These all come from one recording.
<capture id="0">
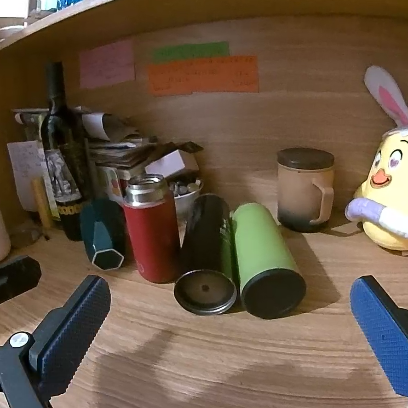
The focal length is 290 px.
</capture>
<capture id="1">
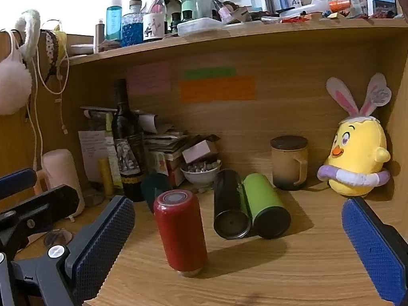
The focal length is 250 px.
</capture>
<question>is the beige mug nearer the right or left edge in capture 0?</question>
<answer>right</answer>
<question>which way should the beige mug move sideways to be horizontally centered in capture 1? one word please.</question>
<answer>left</answer>
